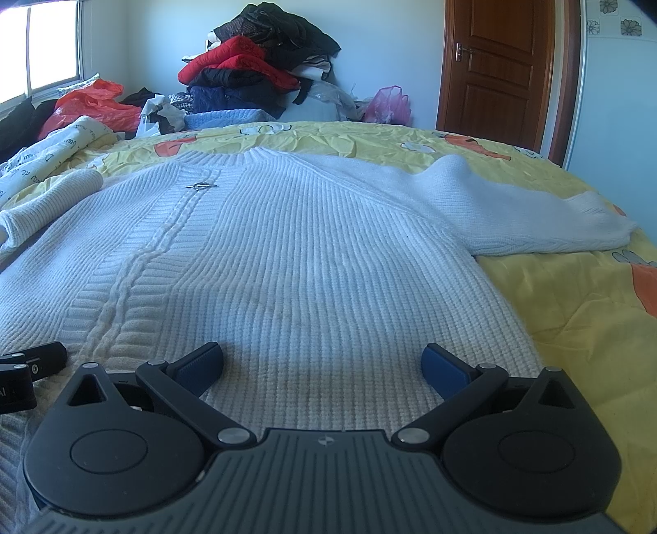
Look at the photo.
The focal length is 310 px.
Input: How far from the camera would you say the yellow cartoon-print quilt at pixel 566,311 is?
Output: 0.168 m
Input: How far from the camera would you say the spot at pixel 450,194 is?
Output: 0.273 m
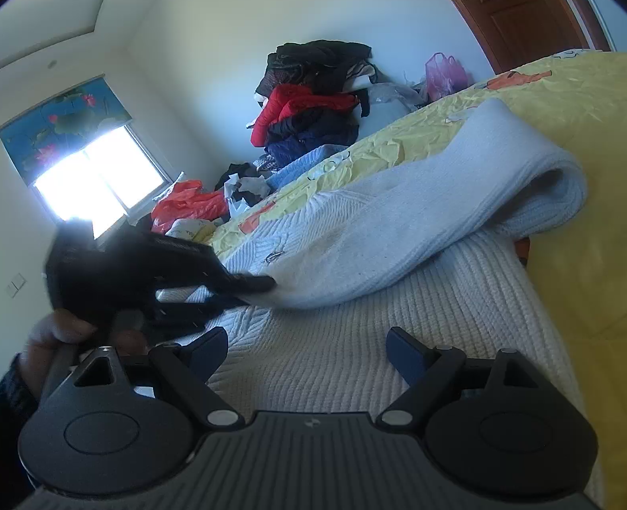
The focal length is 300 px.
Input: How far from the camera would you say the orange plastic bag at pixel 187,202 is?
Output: 1.052 m
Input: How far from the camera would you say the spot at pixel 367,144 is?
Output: 0.549 m
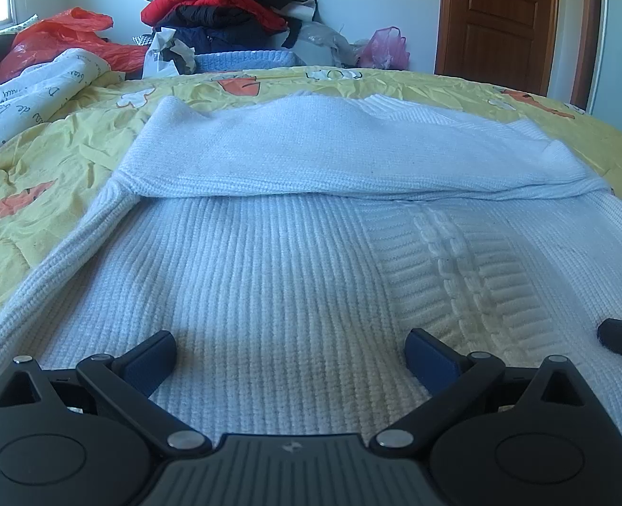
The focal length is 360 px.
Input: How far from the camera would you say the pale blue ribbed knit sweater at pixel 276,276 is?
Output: 0.174 m
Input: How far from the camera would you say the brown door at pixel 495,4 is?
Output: 1.691 m
